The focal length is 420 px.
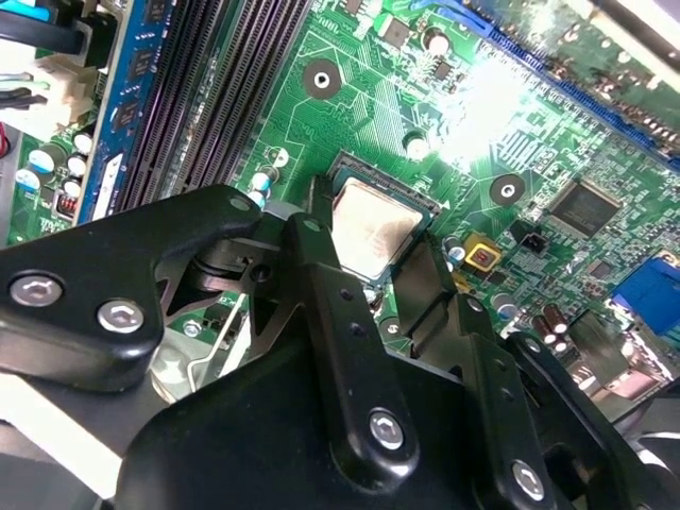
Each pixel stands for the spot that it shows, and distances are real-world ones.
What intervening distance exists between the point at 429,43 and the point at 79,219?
111 mm

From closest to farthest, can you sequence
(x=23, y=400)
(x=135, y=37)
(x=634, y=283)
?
(x=23, y=400) → (x=135, y=37) → (x=634, y=283)

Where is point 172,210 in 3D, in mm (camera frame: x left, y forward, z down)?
(37, 93, -9)

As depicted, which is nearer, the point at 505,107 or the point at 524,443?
the point at 524,443

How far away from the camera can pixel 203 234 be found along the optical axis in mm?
92

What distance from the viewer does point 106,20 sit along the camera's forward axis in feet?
0.36

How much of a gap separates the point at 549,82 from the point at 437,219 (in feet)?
0.18

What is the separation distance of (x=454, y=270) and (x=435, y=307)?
0.04m

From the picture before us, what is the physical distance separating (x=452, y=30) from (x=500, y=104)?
0.093ft

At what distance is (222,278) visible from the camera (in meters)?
0.11

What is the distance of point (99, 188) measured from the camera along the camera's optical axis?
12.5cm

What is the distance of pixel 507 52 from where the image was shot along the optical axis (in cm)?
12.1

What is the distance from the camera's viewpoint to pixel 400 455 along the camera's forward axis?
62mm

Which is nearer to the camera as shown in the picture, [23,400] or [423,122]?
[23,400]

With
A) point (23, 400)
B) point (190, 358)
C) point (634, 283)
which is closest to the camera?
point (23, 400)

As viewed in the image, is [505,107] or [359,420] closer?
[359,420]

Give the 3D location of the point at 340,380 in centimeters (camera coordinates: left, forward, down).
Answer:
(0.0, 6.9, 2.1)

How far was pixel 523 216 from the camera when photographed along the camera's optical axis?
156 mm

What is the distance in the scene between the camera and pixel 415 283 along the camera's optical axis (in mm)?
144

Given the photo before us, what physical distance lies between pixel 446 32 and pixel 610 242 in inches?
4.02

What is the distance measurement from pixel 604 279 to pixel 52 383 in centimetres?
18.6

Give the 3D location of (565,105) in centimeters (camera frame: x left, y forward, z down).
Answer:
(-7.3, 13.5, -4.8)

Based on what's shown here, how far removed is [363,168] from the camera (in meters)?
0.14
